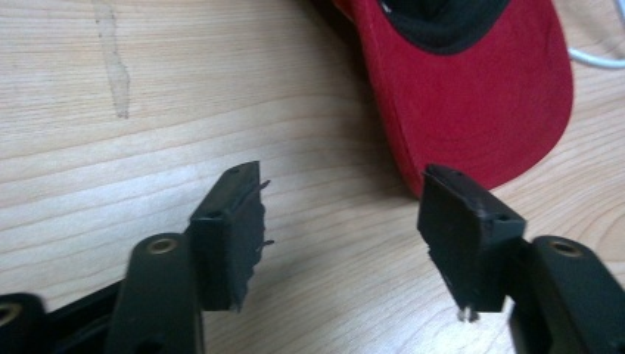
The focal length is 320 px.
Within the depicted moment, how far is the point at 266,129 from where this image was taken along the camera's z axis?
15.7cm

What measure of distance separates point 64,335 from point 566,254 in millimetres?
101

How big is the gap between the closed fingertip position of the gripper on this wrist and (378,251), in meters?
0.044

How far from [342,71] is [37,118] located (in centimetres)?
14.8

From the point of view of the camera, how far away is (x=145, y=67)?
15.8 centimetres

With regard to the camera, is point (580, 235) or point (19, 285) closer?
point (19, 285)

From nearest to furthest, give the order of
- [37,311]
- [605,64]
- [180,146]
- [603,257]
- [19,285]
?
[37,311], [19,285], [180,146], [603,257], [605,64]

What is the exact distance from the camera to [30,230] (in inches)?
4.68

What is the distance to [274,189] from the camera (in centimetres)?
14.5

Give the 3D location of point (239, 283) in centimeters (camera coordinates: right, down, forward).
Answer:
(-1.8, 2.6, 7.8)

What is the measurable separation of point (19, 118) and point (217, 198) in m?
0.119

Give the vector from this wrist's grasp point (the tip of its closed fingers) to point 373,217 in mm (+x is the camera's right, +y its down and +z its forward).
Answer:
(19, 11, 36)

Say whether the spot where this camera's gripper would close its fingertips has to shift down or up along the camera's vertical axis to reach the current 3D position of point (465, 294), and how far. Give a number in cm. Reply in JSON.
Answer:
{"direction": "down", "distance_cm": 2.2}

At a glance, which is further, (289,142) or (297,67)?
(297,67)

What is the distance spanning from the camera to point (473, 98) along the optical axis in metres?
0.182

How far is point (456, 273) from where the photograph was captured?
0.082m

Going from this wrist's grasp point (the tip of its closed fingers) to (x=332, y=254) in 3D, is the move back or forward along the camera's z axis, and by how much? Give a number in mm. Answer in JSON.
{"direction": "forward", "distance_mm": 25}

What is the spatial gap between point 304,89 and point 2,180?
0.135 m

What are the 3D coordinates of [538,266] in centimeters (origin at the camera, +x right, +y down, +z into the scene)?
(4.5, 1.8, 6.3)

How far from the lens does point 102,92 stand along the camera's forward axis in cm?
14.8

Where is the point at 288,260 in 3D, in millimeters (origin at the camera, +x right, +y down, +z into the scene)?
(-10, 35, 134)

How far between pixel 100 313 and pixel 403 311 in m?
0.111

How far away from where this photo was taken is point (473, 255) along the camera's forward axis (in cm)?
7.5

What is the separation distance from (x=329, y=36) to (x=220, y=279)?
164mm

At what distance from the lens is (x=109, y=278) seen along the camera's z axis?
118 millimetres

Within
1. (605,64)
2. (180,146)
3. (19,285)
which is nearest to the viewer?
(19,285)

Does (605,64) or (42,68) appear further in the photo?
(605,64)
